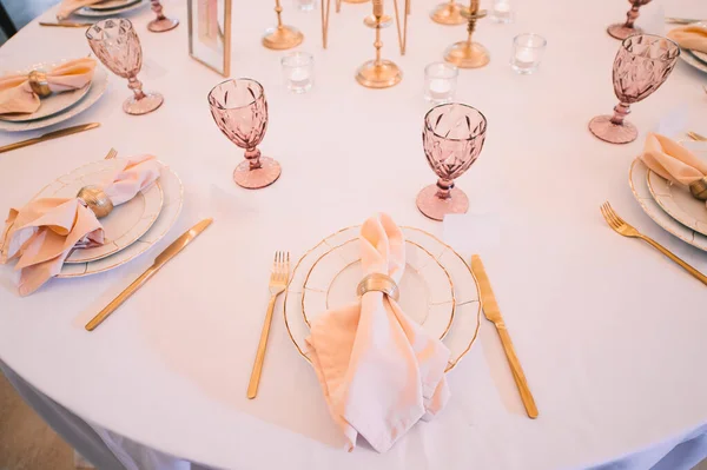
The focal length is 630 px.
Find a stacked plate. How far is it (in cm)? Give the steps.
Position in the image: (418, 288)
Edge pixels: (291, 278), (477, 297)
Apparent span = √((477 - 291)² + (297 - 278)²) = 187 px
Actual span ≈ 24.4 cm
Depth = focal length × actual span / apparent span = 630 × 24.4 / 187 = 82.2 cm
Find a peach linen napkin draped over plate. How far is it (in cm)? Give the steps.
Position in the image: (377, 353)
Edge pixels: (372, 217), (382, 450)
Apparent span = √((382 - 372)² + (450 - 217)²) = 233 px
Actual span ≈ 26.6 cm
Depth = focal length × actual span / apparent span = 630 × 26.6 / 233 = 71.9 cm
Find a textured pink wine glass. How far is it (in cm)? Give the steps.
Position in the image: (449, 156)
Edge pixels: (437, 219), (460, 104)
Apparent span = √((460 - 437)² + (219 - 104)²) = 117 px
Actual span ≈ 18.0 cm
Depth = focal length × actual span / apparent span = 630 × 18.0 / 117 = 96.9 cm
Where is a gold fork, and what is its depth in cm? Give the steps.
Position in the image: (275, 291)
Edge pixels: (250, 398), (284, 252)
Apparent span = √((284 - 250)² + (398 - 252)²) = 150 px
Actual span ≈ 20.9 cm
Depth = focal length × actual span / apparent span = 630 × 20.9 / 150 = 87.8 cm
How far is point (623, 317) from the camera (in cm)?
82.1
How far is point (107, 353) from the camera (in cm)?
81.9
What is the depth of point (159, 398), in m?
0.771
